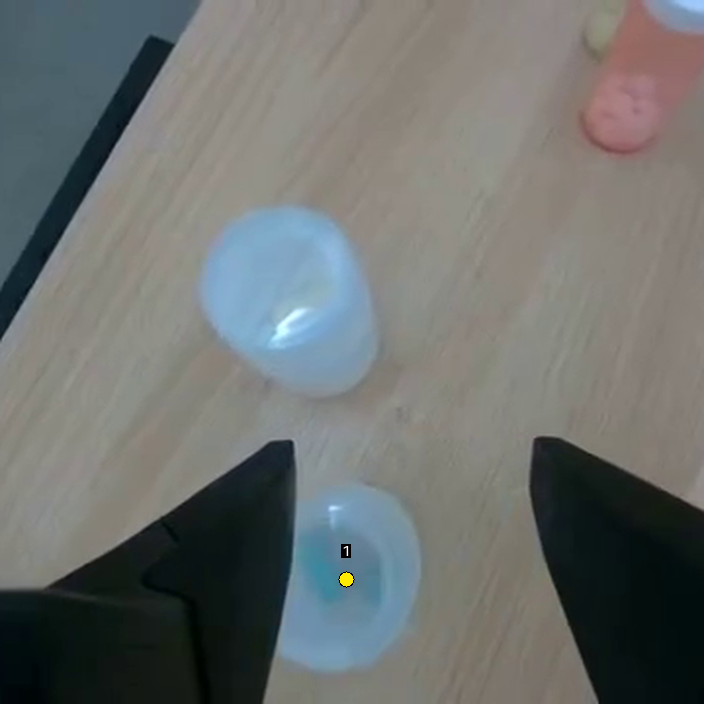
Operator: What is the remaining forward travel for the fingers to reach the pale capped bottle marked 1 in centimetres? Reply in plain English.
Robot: About 4.1 cm, forward only.
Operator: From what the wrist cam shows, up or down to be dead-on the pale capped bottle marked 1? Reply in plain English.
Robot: Needs to go down.
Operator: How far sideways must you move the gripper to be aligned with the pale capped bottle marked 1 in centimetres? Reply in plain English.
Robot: Estimate: 1.2 cm left.
